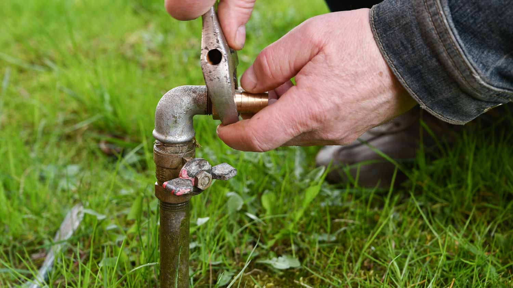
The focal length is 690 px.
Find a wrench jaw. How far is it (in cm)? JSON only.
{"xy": [218, 68], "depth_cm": 45.3}
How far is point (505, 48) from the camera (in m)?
0.47
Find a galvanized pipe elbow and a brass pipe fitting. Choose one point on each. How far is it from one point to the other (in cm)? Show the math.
Galvanized pipe elbow: pixel (179, 113), depth ≈ 48.4 cm
Brass pipe fitting: pixel (243, 103), depth ≈ 49.0 cm
Offset across the image ≈ 4.6 cm
Depth offset = 49.0 - 48.4 = 0.6 cm
Straight-line distance = sqrt(offset across the image^2 + depth offset^2) = sqrt(4.6^2 + 0.6^2) = 4.6 cm
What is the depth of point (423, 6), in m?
0.46
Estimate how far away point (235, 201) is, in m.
0.63
